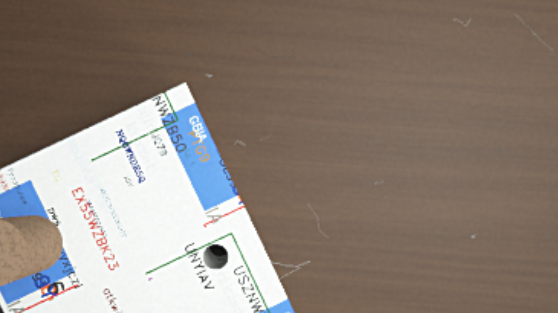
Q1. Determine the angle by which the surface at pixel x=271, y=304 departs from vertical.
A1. 90°

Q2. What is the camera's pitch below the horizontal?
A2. 85°

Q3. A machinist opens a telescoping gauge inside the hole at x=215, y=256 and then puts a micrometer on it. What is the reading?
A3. 1.0 centimetres

